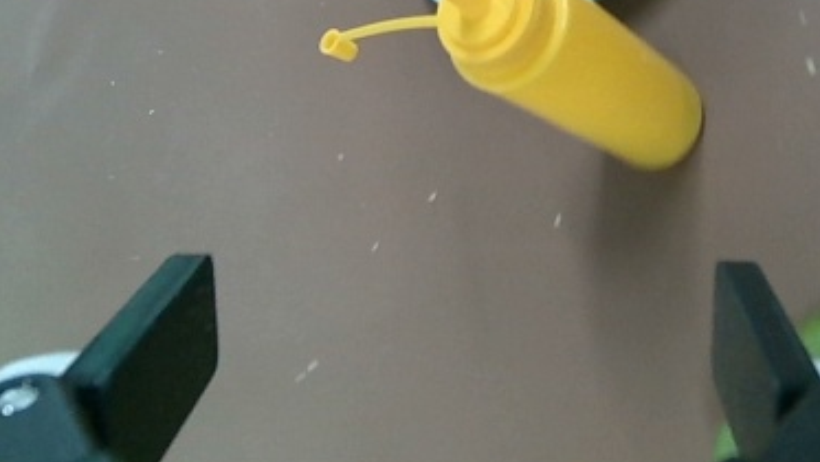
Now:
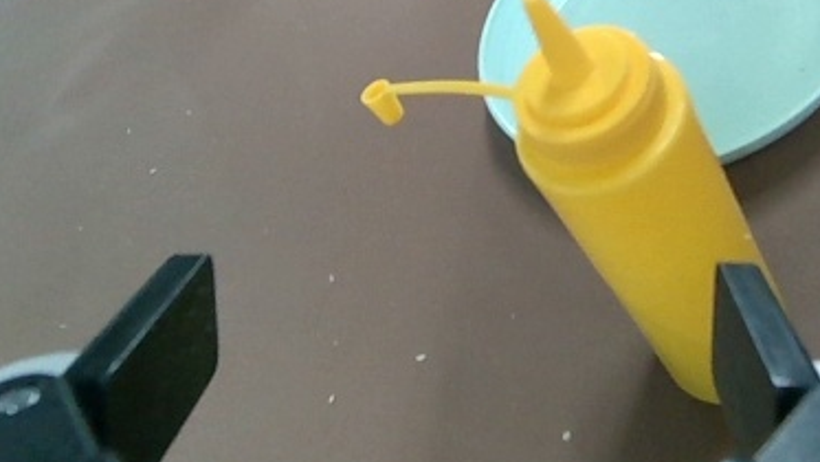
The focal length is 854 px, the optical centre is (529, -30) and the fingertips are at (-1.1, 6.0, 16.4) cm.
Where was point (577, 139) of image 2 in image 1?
[496, 55]
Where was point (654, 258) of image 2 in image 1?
[582, 102]
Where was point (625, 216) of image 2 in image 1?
[550, 88]
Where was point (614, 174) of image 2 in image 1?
[533, 65]
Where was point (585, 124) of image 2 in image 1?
[499, 42]
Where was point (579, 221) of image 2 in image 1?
[516, 100]
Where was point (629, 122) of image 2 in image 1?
[531, 29]
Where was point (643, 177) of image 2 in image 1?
[554, 60]
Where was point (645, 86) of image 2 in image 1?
[533, 0]
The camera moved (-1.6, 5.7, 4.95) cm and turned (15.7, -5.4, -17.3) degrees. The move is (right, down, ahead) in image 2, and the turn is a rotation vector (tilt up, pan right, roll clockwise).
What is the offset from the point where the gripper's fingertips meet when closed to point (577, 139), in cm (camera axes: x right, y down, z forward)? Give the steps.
Same point in image 1: (496, 55)
Lens distortion: small
Without the rotation = (496, 55) rotated by (-15.7, 5.4, 17.3) degrees = (514, 298)
Disparity in y = 298 - 139 = 159 px
Pixels from centre = 298 - (-30) = 328 px
Depth = (focal length * move down - pixels from centre * move ahead) / disparity = (854 * 5.7 - 328 * 4.95) / 159 = (4867.8 - 1623.6) / 159 = 3244.2 / 159 = 20.4 cm
Right of the camera = (x - centre x) * depth / focal length = (577 - 529) * 20.4 / 854 = 1.1 cm
Down from the camera = (y - centre y) * depth / focal length = (139 - (-30)) * 20.4 / 854 = 4.0 cm
Offset = (right, down, depth) - fingertips = (1.1, 4.0, 20.4) - (-1.1, 6.0, 16.4) = (2.2, -2.0, 4.0) cm
Between the fingers? no
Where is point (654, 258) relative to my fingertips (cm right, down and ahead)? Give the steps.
Same point in image 1: (582, 102)
Lens distortion: small
Without the rotation = (582, 102) rotated by (-15.7, 5.4, 17.3) degrees = (588, 382)
Disparity in y = 382 - 258 = 124 px
Pixels from centre = 382 - (-30) = 412 px
Depth = (focal length * move down - pixels from centre * move ahead) / disparity = (854 * 5.7 - 412 * 4.95) / 124 = (4867.8 - 2039.4) / 124 = 2828.4 / 124 = 22.8 cm
Right of the camera = (x - centre x) * depth / focal length = (654 - 529) * 22.8 / 854 = 3.3 cm
Down from the camera = (y - centre y) * depth / focal length = (258 - (-30)) * 22.8 / 854 = 7.7 cm
Offset = (right, down, depth) - fingertips = (3.3, 7.7, 22.8) - (-1.1, 6.0, 16.4) = (4.4, 1.7, 6.4) cm
Between the fingers? no
